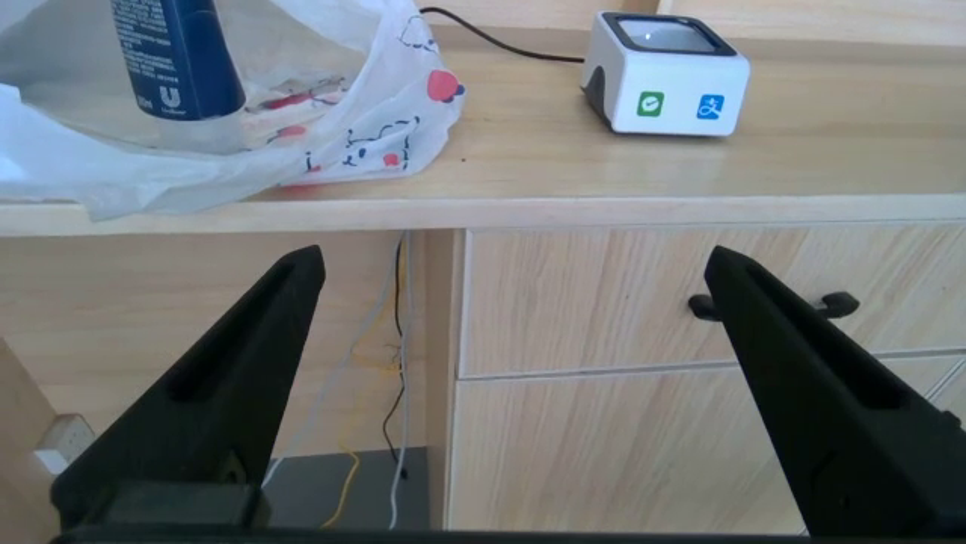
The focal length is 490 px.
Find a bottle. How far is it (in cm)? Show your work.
Pixel: (189, 92)
Edges: (133, 87), (231, 60)
Size in the image = √((231 - 133)² + (87 - 60)²) = 102 px
Real size ≈ 6.0 cm
Distance = focal length × real size / size in the image = 490 × 6.0 / 102 = 28.8 cm
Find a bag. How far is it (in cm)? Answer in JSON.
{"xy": [353, 106], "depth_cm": 28.1}
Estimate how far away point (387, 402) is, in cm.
102.0
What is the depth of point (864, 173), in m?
0.332
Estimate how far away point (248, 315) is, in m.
0.100
